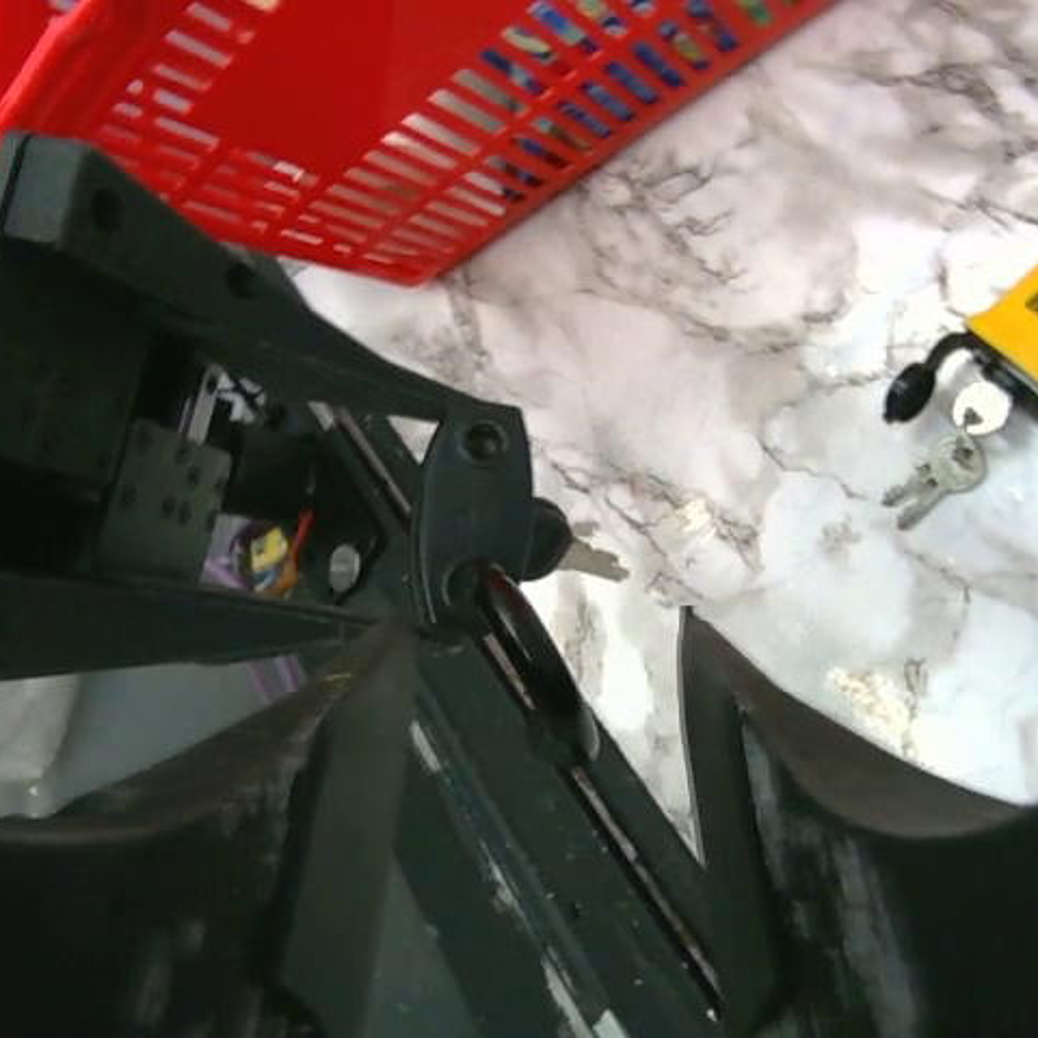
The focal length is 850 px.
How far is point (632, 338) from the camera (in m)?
0.423
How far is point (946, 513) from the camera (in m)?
0.316
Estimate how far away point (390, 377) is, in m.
0.211
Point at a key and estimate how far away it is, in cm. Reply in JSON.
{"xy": [956, 466], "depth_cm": 31.3}
